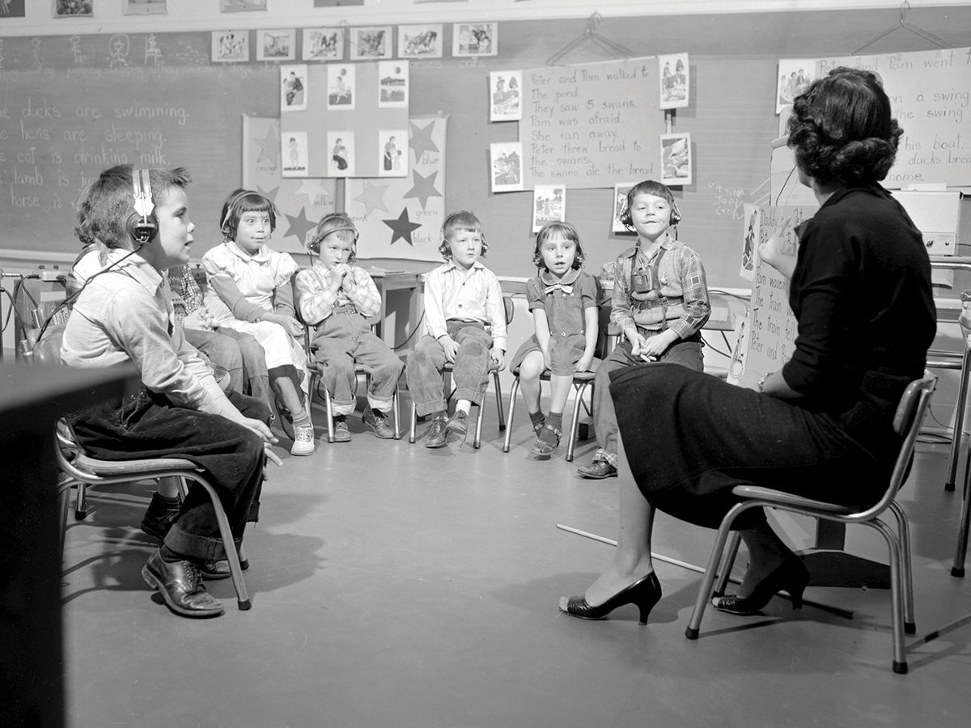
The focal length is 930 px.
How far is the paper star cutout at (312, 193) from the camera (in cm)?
574.2
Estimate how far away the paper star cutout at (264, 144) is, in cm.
581.2
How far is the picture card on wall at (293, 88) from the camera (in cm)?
573.8
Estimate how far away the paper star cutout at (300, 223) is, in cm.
576.2
